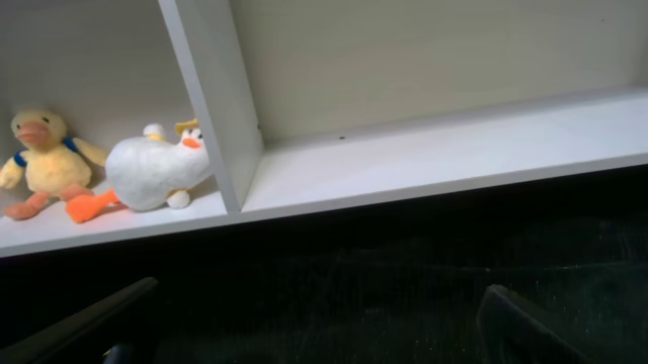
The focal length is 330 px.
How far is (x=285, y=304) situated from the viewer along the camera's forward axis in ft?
1.069

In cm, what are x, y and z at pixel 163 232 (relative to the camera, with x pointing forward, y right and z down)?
(32.8, -15.7, 4.6)

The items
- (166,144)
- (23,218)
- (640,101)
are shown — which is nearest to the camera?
(166,144)

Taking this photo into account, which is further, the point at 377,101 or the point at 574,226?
the point at 377,101

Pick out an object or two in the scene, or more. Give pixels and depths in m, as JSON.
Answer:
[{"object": "shelf", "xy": [425, 152], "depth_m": 0.372}]

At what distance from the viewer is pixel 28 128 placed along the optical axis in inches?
14.90

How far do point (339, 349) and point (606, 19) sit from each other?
1.696ft

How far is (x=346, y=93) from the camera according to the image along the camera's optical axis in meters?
0.456

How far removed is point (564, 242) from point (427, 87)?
249 mm

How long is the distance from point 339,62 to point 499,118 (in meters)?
0.220

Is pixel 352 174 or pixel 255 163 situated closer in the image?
pixel 352 174

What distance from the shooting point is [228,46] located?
36.7 centimetres

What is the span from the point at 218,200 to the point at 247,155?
6.4 cm

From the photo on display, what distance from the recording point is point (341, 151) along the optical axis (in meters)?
0.414

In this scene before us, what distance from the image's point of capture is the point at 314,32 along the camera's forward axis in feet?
1.375

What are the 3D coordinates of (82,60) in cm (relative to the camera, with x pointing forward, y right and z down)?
(40.6, -29.6, -15.5)

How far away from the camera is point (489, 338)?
0.091 metres

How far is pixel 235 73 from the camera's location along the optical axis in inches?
14.92
